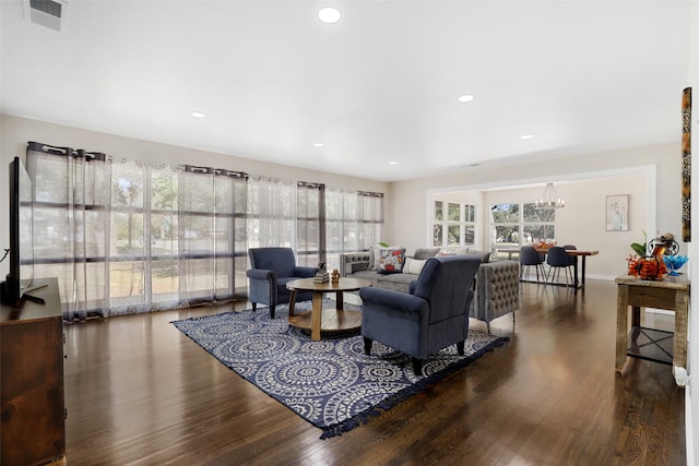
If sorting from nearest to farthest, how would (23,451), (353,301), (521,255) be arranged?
(23,451) → (353,301) → (521,255)

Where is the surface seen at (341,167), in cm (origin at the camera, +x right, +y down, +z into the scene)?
(-16, -129, 648)

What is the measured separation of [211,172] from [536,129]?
4.67m

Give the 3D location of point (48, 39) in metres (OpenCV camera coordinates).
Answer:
(-2.06, -1.32, 2.26)

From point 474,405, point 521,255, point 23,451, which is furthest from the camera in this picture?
point 521,255

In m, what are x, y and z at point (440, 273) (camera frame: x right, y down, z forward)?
(0.72, 0.32, 2.59)

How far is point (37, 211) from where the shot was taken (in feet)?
12.6

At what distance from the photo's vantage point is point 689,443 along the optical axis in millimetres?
1695

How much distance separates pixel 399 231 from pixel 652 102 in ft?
17.6

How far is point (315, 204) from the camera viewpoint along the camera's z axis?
21.8ft

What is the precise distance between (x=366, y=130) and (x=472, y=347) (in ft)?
9.19

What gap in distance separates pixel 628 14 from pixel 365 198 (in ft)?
19.5

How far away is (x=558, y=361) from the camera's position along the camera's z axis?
298cm

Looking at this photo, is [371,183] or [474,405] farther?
[371,183]

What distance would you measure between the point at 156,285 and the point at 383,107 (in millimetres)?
4009

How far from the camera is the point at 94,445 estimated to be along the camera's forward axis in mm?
1823

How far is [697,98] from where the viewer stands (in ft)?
4.59

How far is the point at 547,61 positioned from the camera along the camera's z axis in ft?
8.14

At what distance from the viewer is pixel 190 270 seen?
504 cm

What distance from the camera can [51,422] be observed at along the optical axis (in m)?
1.43

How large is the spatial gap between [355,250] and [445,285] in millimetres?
4939

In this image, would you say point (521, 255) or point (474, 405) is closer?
point (474, 405)

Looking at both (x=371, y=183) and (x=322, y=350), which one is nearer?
(x=322, y=350)
